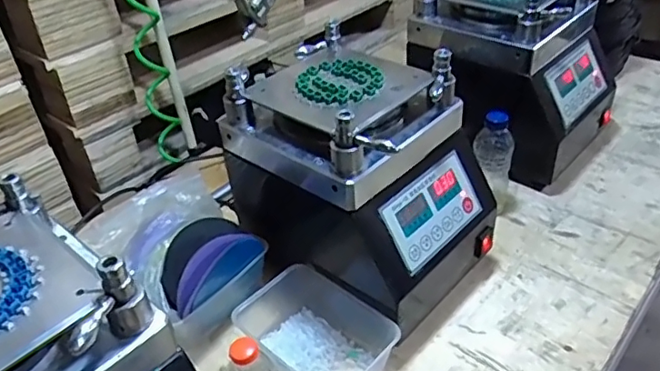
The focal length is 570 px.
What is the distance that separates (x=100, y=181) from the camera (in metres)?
1.047

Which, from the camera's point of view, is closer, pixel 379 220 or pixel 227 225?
pixel 379 220

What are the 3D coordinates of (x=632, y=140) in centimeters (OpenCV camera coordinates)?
(54.5, -8.1, 102.8)

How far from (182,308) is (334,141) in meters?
0.278

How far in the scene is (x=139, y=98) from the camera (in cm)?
104.9

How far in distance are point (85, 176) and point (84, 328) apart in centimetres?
71.0

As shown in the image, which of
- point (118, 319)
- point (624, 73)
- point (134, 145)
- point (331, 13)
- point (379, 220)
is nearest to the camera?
point (118, 319)

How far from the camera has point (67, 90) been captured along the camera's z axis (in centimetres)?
93.9

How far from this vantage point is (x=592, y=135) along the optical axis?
1.024m

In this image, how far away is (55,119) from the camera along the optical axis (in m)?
1.011

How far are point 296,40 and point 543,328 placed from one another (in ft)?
2.829

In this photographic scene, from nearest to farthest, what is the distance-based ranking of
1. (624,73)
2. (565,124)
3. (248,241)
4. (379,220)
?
1. (379,220)
2. (248,241)
3. (565,124)
4. (624,73)

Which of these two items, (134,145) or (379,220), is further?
(134,145)

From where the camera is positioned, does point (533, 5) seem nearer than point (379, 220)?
No

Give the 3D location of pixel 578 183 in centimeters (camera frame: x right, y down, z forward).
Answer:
(40.5, -0.4, 93.0)

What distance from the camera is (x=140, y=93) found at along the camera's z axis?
1059 mm

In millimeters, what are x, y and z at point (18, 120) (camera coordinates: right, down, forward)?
(-503, -105, 921)

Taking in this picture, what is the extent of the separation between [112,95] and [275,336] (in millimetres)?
535

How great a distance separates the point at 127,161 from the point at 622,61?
3.266 ft

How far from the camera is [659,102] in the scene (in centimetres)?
110.2

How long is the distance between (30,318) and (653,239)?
2.583 ft

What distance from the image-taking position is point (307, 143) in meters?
0.654

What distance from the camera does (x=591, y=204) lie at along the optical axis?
2.928 feet
